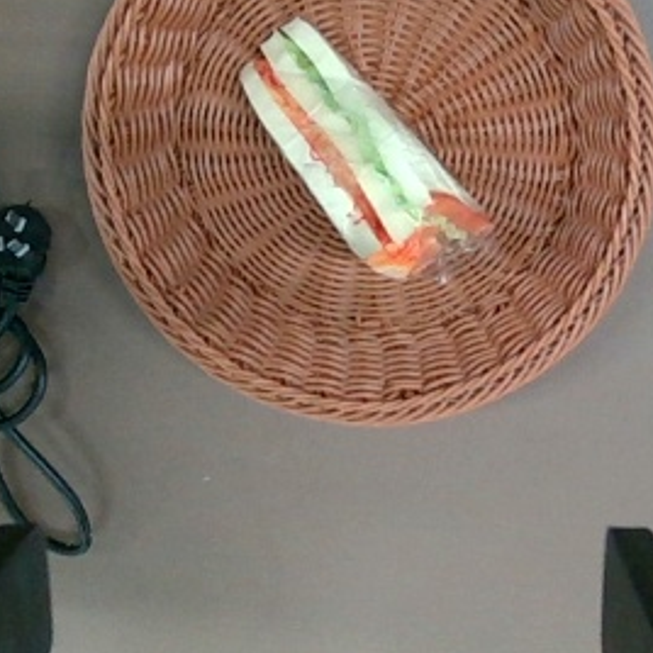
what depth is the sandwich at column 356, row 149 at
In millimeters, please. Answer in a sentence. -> The sandwich at column 356, row 149 appears at a camera distance of 436 millimeters.
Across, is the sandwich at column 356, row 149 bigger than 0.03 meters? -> Yes
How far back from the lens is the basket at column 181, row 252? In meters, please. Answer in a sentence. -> The camera is separated from the basket at column 181, row 252 by 0.527 meters.
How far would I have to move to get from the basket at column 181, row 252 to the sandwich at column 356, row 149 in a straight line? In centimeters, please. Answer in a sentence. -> distance from the basket at column 181, row 252 to the sandwich at column 356, row 149 is roughly 14.5 centimeters
